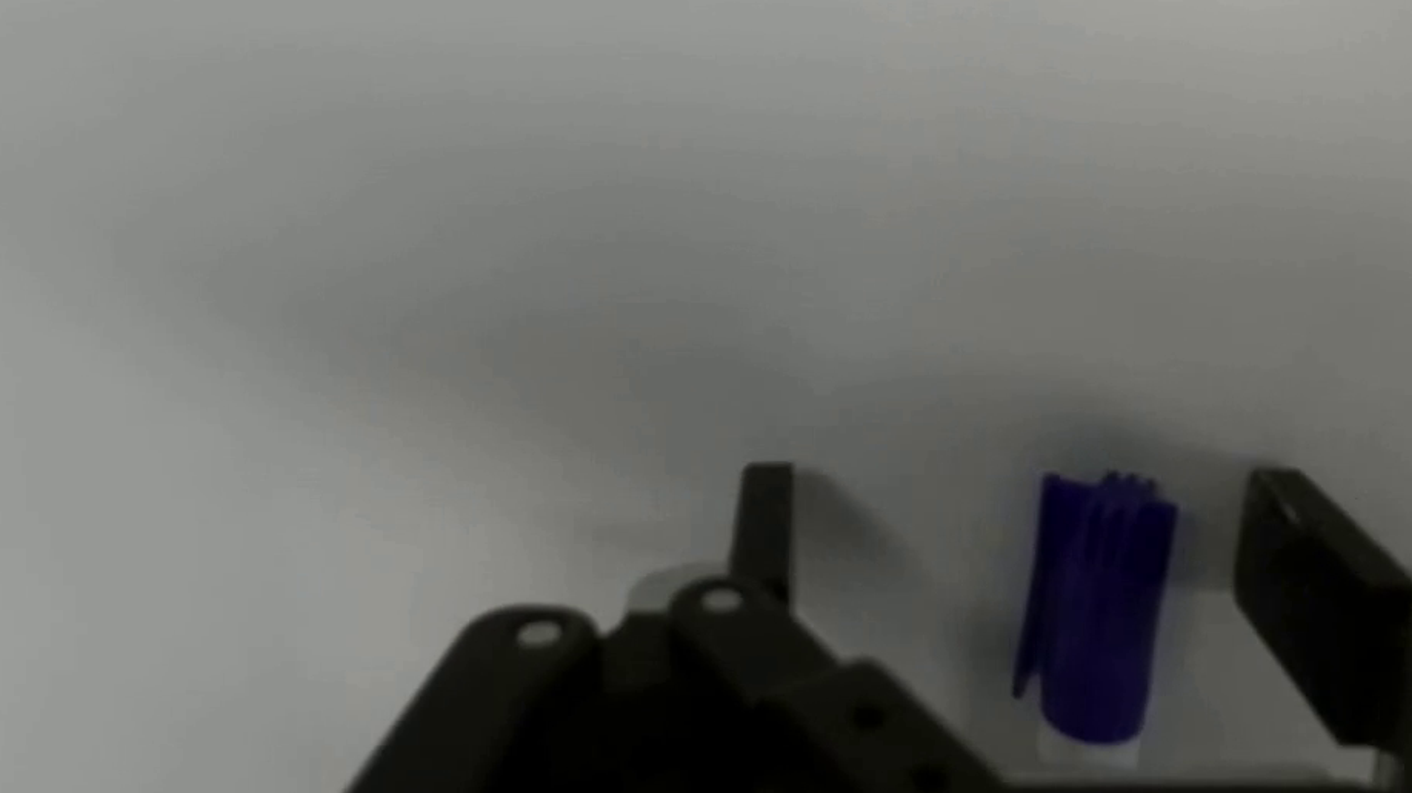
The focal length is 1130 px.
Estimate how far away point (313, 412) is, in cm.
17.3
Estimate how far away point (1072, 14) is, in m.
0.143
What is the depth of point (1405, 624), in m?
0.121
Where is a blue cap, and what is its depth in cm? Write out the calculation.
Position in the image: (1103, 521)
Opposite edges: (1073, 738), (1113, 474)
Span in the image = √((1113 - 1073)² + (738 - 474)²) = 267 px
Real span ≈ 3.9 cm
Distance = focal length × real span / span in the image = 1130 × 3.9 / 267 = 16.5 cm
